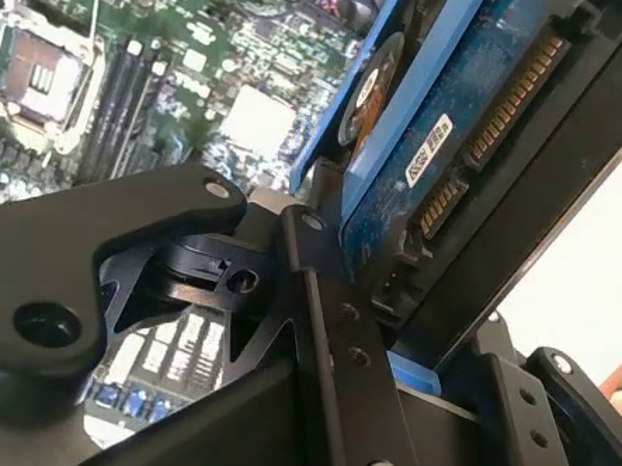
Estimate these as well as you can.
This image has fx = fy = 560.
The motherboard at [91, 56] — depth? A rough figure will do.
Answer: 425 millimetres
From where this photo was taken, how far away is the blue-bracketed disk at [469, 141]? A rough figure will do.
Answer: 98 millimetres
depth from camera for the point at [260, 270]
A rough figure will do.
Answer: 111 millimetres
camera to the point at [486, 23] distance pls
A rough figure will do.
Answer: 107 millimetres
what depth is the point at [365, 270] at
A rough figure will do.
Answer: 113 millimetres
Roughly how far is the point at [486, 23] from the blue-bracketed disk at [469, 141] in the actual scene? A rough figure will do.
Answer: 27 millimetres
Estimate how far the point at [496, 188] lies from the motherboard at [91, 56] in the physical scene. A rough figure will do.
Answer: 402 millimetres
